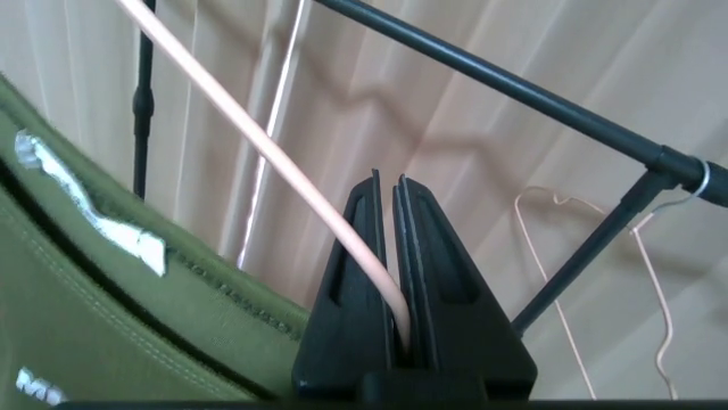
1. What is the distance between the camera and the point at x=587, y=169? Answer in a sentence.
The point at x=587, y=169 lies at roughly 57.3 cm from the camera.
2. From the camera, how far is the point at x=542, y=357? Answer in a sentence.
Seen from the camera, the point at x=542, y=357 lies at a depth of 82.0 cm.
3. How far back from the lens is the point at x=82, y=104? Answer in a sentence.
The range from the camera to the point at x=82, y=104 is 90.1 cm.
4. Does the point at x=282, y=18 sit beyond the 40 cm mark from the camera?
yes
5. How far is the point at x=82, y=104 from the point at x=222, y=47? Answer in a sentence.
A straight line from the point at x=82, y=104 to the point at x=222, y=47 would be 49.3 cm long.
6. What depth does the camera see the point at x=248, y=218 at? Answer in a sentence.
The z-distance from the camera to the point at x=248, y=218 is 89.9 cm.
